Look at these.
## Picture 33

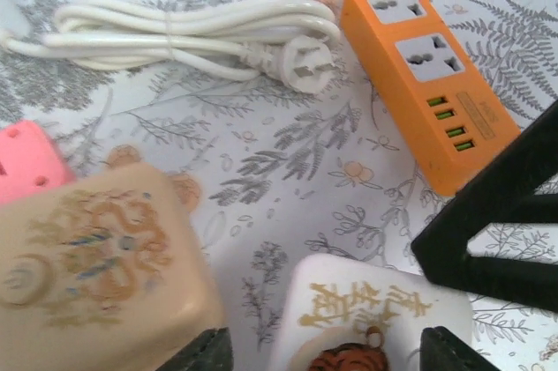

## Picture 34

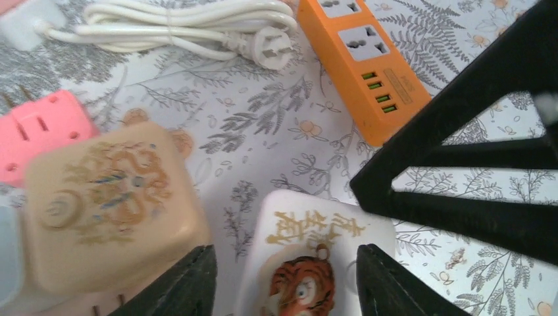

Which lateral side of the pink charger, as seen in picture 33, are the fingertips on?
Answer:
right
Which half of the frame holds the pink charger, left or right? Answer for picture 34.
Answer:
left
